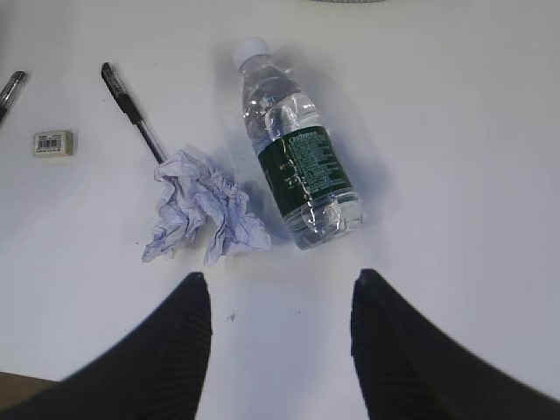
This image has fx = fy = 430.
### gripper to the white cap: go left or go right?
left

### Left of the end effector or right of it, where's the pen @ column 115, row 87?
left

### Say whether the bottle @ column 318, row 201 is less than 14 inches from the pincer tips.
yep

### If we only count the gripper's forward direction, how far is the pen @ column 115, row 87 from the fingertips in inches? Roughly is fine. Digits only.
12

### How far is it, along the gripper's heading, from the fingertips to the white cap in inches? Roughly is fine. Digits only.
11

